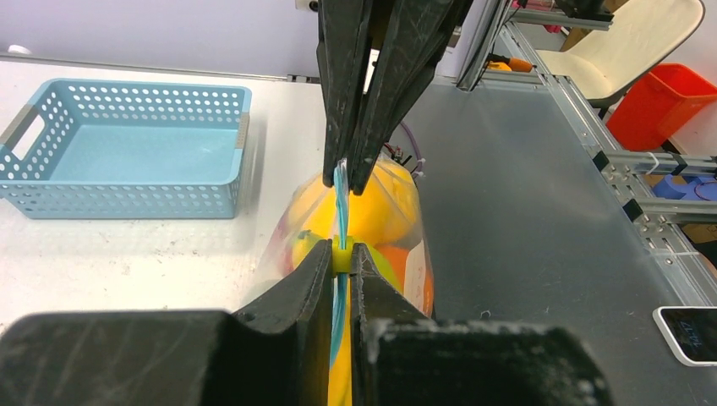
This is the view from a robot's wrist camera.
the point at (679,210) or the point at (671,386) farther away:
point at (679,210)
